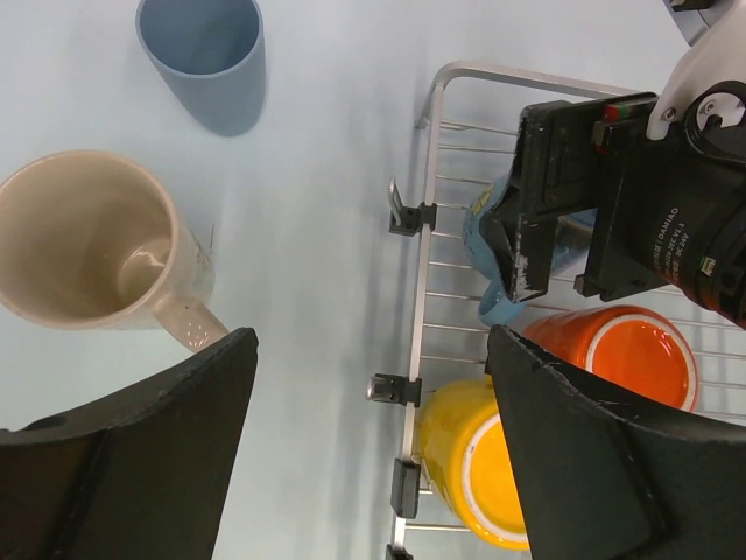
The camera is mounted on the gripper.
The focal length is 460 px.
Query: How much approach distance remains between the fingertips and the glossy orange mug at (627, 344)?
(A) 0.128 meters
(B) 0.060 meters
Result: B
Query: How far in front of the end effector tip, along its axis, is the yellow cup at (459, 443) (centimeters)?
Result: 0.8 centimeters
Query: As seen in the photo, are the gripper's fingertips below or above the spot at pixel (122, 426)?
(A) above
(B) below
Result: A
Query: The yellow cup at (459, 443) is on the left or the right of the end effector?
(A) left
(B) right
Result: B
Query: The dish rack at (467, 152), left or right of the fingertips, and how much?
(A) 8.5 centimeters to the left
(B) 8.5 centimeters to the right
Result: B
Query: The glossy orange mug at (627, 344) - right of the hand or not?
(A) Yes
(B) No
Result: A
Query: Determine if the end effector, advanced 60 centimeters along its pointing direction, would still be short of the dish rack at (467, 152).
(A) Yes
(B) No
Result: B
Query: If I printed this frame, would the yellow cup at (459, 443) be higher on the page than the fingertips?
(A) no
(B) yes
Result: A
